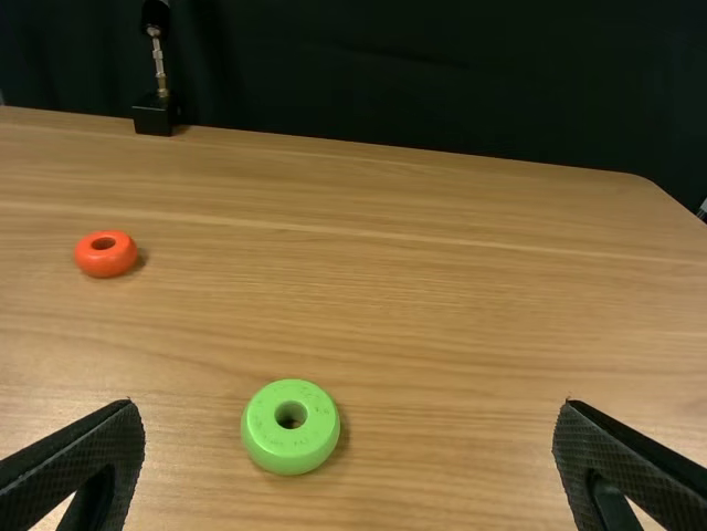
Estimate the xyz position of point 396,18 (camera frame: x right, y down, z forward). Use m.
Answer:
(0.064, -0.321, 0.548)

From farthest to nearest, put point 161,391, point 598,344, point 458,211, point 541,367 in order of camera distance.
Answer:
point 458,211
point 598,344
point 541,367
point 161,391

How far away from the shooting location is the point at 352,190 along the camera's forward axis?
0.485 metres

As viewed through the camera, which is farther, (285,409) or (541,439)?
(541,439)

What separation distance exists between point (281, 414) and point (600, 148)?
62.3 centimetres

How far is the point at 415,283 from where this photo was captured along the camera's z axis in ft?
1.197

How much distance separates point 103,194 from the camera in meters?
0.422

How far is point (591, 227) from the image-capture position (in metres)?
0.484

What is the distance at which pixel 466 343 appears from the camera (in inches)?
12.41

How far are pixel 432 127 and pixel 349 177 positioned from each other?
18.9 cm

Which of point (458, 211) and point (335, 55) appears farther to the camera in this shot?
point (335, 55)

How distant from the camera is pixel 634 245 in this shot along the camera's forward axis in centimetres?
46.2

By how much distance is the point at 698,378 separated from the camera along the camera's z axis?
1.026 ft

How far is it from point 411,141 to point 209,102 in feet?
0.961

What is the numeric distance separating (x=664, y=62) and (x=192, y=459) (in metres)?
0.710

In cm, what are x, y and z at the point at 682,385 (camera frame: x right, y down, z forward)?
(24.2, 8.5, 30.6)

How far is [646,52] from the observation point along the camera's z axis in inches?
21.89

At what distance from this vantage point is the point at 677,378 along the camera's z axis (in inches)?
12.22

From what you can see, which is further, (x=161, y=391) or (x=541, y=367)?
(x=541, y=367)

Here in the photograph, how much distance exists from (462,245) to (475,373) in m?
0.162

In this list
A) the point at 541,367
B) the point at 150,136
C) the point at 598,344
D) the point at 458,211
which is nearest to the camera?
the point at 541,367

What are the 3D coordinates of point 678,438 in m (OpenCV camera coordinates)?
(0.210, 0.108, 0.269)

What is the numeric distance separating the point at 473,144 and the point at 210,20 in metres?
0.397
